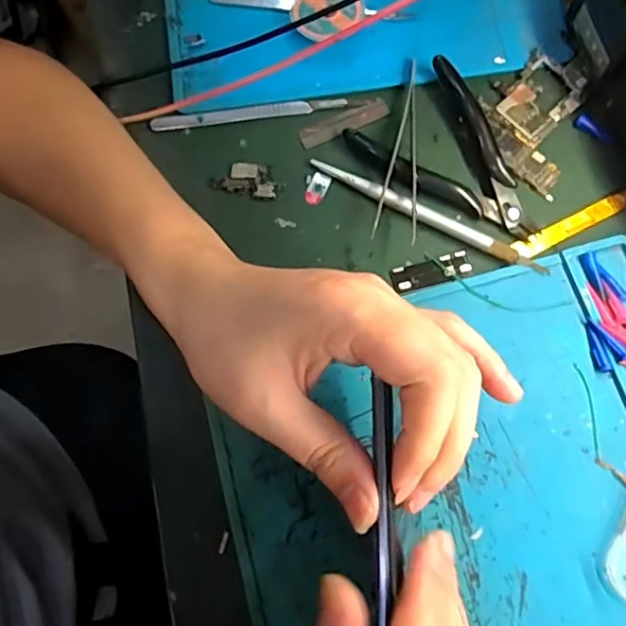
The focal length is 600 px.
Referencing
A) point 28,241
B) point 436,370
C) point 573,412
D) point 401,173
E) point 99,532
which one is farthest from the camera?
point 28,241

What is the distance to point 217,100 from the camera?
0.360 m

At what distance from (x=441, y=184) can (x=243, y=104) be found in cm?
13.1

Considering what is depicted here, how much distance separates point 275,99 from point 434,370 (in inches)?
9.37

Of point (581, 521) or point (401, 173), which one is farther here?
point (401, 173)

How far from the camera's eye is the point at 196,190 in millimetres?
353

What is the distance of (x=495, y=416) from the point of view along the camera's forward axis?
11.98 inches

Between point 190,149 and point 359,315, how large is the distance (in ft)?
0.687

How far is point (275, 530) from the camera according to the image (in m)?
0.291

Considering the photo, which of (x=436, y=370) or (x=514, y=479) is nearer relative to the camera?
(x=436, y=370)

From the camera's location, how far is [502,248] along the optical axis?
0.329 m

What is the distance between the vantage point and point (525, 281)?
0.326 meters

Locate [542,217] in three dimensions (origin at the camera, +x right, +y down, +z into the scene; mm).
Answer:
(131, -55, 341)

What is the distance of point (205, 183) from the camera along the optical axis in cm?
35.3

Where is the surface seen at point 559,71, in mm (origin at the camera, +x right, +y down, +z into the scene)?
(151, -148, 364)

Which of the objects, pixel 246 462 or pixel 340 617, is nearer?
pixel 340 617

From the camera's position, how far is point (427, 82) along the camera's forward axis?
36.9 cm

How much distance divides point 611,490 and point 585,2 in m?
0.264

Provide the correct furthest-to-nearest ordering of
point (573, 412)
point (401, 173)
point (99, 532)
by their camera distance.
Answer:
point (99, 532) → point (401, 173) → point (573, 412)

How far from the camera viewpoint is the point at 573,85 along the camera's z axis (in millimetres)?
361

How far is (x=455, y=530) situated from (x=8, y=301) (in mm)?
1313

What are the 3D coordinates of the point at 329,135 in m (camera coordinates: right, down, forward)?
(0.010, -0.107, 0.360)

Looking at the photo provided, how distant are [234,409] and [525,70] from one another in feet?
0.929
